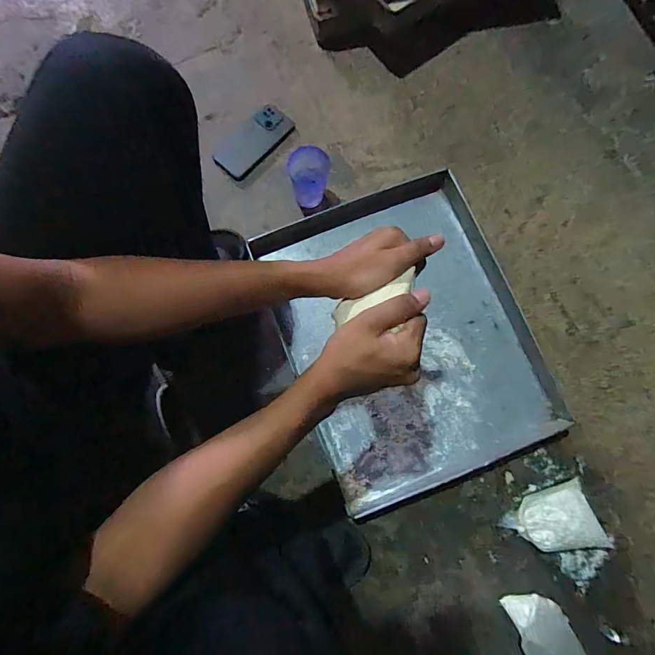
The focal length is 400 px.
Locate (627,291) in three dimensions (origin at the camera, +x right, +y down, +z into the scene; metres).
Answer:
(0.582, -0.072, 0.798)

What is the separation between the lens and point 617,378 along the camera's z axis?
77.8 cm

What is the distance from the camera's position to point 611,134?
0.87 meters

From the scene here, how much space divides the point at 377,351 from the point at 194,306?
0.18 metres

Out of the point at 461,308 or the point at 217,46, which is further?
the point at 217,46

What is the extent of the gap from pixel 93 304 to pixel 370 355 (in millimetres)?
249

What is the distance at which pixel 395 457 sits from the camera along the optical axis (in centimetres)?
72.6

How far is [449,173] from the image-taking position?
76.5 centimetres

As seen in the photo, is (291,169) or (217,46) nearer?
(291,169)

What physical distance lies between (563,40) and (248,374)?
99.7 centimetres

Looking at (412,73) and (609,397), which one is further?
(412,73)

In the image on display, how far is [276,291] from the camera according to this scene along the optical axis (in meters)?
0.41

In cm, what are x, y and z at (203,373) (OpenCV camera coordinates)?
(-23.0, 8.3, 74.1)

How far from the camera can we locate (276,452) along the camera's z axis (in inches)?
14.80

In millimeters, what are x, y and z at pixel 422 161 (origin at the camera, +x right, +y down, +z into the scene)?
(198, -351, 841)

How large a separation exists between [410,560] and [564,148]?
2.818 feet

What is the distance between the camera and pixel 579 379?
0.77m

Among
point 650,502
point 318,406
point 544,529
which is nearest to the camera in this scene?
point 318,406

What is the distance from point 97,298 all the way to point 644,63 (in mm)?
1178

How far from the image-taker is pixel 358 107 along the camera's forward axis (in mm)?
851

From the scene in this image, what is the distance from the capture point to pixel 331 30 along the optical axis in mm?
834

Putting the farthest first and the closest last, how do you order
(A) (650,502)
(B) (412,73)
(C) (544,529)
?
(B) (412,73), (A) (650,502), (C) (544,529)

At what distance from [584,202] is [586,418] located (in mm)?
433
